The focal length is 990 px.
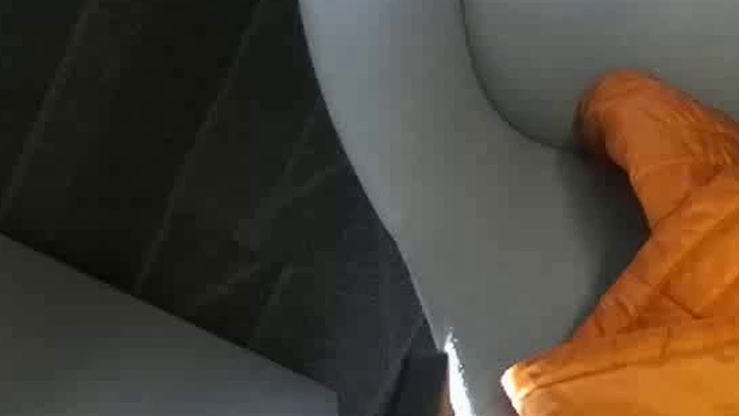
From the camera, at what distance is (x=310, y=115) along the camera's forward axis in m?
1.138

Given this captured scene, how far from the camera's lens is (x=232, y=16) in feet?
3.644

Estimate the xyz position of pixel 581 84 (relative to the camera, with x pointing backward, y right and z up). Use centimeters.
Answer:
(-78.0, 17.0, 9.9)

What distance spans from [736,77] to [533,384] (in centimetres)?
35.3

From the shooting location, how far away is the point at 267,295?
1.179 metres

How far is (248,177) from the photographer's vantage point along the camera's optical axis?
115.0cm

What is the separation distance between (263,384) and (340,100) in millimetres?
469

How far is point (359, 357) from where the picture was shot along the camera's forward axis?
1.199 metres

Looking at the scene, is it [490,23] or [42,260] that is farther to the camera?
[42,260]

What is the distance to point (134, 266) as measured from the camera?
3.825ft

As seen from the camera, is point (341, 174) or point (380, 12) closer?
point (380, 12)

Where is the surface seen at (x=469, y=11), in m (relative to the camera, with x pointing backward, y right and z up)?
(-0.763, 0.078, 0.150)

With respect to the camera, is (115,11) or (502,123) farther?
(115,11)

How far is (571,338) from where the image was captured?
0.636m

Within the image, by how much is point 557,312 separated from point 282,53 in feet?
1.850

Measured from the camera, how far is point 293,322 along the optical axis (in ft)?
3.893

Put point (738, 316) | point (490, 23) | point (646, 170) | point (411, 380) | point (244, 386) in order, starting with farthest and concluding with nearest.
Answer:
point (244, 386)
point (490, 23)
point (646, 170)
point (738, 316)
point (411, 380)

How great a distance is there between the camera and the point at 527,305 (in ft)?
2.172

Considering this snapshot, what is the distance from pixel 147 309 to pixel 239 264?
4.32 inches

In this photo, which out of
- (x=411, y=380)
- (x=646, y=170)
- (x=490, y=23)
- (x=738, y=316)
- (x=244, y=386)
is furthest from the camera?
(x=244, y=386)

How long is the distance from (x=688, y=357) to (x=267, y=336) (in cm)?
70.8

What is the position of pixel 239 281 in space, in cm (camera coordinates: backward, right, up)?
(-117.4, -14.5, -8.5)

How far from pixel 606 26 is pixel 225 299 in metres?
0.596
